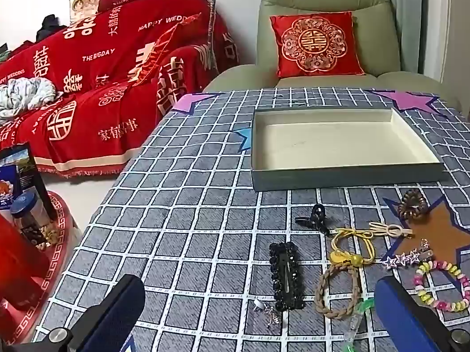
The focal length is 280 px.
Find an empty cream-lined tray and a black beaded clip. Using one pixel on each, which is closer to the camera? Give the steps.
Empty cream-lined tray: at (344, 179), depth ≈ 35.8 cm
Black beaded clip: at (287, 282), depth ≈ 26.3 cm
Compare the depths: 26.3 < 35.8
Answer: black beaded clip
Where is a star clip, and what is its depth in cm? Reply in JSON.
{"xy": [402, 261], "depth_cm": 26.0}
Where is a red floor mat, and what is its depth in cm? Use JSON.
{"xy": [63, 218], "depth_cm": 67.3}
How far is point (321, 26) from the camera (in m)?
1.095
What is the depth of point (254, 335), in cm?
22.3
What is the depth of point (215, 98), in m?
0.681
